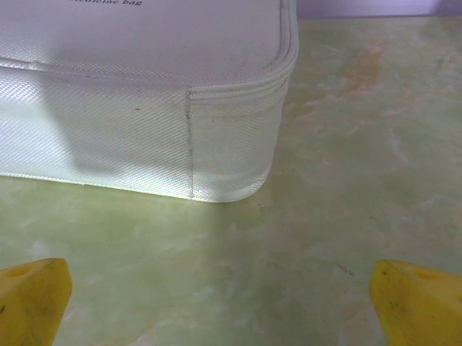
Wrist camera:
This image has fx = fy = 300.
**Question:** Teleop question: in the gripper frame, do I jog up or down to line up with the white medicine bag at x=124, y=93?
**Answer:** Shift up.

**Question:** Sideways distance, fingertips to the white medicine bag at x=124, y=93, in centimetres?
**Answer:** I'd say 4.7 centimetres left.

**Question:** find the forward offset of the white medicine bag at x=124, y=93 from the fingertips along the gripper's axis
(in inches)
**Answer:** About 2.9 inches, forward only.

